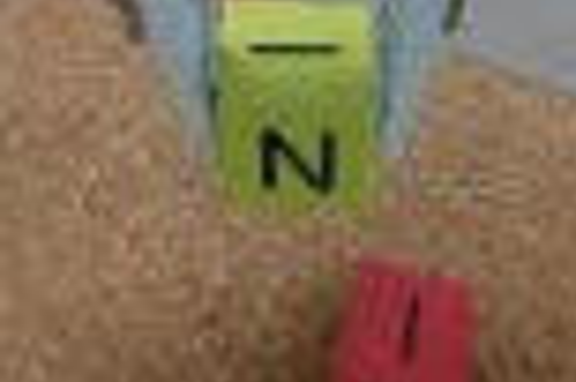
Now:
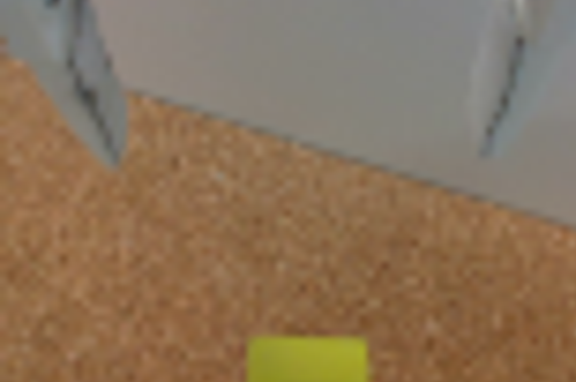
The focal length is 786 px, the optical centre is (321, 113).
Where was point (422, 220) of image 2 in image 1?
[518, 119]
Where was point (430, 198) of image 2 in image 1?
[527, 95]
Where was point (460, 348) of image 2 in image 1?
[556, 258]
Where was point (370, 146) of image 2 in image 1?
[461, 33]
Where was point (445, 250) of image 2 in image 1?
[542, 153]
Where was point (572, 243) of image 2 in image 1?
out of view
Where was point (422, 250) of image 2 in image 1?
[517, 151]
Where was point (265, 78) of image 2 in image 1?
out of view
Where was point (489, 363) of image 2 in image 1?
out of view
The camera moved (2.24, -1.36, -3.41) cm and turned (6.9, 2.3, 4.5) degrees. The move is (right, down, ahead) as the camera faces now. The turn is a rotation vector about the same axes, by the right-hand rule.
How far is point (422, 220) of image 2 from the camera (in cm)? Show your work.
Same point in image 1: (518, 119)
Lens distortion: small
Without the rotation = (518, 119) rotated by (-6.9, -2.3, -4.5) degrees = (490, 199)
Parallax in x = 490 - 422 = 68 px
Pixels from centre = 490 - 321 = 169 px
Depth = (focal length × move right - pixels from centre × move ahead) / parallax = (786 × 2.24 - 169 × (-3.41)) / 68 = (1760.64 - (-576.29)) / 68 = 2336.93 / 68 = 34.4 cm
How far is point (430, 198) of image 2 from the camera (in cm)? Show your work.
Same point in image 1: (527, 95)
Lens distortion: small
Without the rotation = (527, 95) rotated by (-6.9, -2.3, -4.5) degrees = (496, 175)
Parallax in x = 496 - 430 = 66 px
Pixels from centre = 496 - 321 = 175 px
Depth = (focal length × move right - pixels from centre × move ahead) / parallax = (786 × 2.24 - 175 × (-3.41)) / 66 = (1760.64 - (-596.75)) / 66 = 2357.39 / 66 = 35.7 cm
